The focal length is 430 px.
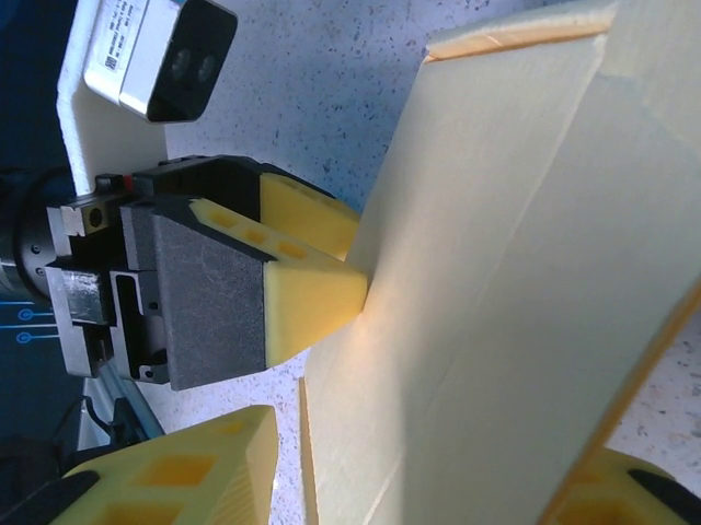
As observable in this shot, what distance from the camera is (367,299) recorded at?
0.140m

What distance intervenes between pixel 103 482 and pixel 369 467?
0.064 metres

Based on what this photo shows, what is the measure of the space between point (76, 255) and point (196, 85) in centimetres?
7.3

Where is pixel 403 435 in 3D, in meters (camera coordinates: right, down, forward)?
(0.012, 0.038, 0.096)

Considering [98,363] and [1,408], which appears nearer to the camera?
[98,363]

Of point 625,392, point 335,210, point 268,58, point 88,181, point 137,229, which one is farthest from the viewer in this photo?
point 268,58

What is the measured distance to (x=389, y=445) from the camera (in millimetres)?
101

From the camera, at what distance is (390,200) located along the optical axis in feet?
0.473

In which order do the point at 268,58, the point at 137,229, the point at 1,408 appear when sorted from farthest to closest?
the point at 1,408, the point at 268,58, the point at 137,229

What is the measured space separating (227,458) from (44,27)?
709mm

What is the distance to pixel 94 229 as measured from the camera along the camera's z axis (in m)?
0.133

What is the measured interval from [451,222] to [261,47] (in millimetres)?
276

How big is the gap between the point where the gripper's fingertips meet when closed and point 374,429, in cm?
1.9

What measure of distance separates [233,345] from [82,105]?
0.309 feet

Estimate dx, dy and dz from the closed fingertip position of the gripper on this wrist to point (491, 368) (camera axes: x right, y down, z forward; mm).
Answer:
(23, -17, -18)

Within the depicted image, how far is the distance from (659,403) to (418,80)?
0.422 ft

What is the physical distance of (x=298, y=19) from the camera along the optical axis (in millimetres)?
279

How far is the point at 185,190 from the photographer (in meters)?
0.166

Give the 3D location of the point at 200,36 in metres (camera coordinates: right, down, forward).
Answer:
(-0.051, -0.078, 0.143)

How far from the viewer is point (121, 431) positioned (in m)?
0.502

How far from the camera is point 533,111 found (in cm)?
8.4

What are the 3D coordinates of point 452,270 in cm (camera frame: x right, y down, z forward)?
(2.2, 0.1, 9.6)

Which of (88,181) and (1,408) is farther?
(1,408)

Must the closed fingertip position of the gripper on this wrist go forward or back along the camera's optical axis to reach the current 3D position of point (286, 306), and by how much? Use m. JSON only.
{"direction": "forward", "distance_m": 0.031}

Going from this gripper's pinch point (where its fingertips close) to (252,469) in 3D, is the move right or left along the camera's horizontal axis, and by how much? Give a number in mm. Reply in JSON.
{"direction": "left", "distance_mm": 19}

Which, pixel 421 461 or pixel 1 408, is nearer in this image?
pixel 421 461

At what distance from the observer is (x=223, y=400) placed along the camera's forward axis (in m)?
0.332
